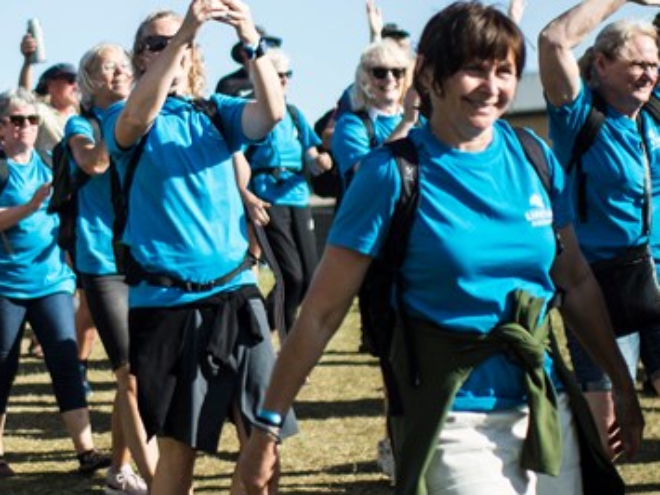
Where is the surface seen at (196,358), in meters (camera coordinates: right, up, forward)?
(-0.51, -0.43, 5.34)

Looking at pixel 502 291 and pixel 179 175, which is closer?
pixel 502 291

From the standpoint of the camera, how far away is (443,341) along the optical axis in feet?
11.2

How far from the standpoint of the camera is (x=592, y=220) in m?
5.77

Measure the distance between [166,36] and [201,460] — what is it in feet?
11.8

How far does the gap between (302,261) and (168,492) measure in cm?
429

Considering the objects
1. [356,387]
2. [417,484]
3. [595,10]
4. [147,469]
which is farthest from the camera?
[356,387]

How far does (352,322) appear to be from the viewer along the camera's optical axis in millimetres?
16186

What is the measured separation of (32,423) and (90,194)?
3.48 m

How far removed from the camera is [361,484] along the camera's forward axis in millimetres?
7901

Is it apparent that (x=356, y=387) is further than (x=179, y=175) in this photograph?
Yes

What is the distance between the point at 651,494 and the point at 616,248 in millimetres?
2280

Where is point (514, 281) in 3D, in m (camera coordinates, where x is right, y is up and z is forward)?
(0.43, -0.08, 3.48)

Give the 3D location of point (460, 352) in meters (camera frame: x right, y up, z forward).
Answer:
(0.30, -0.25, 3.40)

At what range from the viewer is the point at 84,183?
6.16 metres

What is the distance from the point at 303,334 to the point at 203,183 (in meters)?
2.12

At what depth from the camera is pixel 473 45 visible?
11.3ft

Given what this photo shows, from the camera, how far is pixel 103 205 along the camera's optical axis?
6696mm

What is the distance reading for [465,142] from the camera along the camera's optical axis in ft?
11.5

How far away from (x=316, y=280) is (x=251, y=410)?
220 cm

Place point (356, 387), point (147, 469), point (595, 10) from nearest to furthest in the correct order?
point (595, 10)
point (147, 469)
point (356, 387)

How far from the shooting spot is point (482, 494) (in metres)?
3.34
